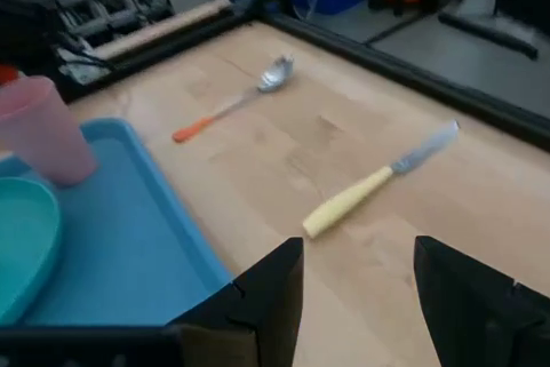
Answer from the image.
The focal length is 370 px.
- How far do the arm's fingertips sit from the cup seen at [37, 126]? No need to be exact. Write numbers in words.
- Forty-two centimetres
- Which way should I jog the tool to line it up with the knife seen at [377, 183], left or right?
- Right
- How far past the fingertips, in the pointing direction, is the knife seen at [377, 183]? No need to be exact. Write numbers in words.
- Twenty-five centimetres
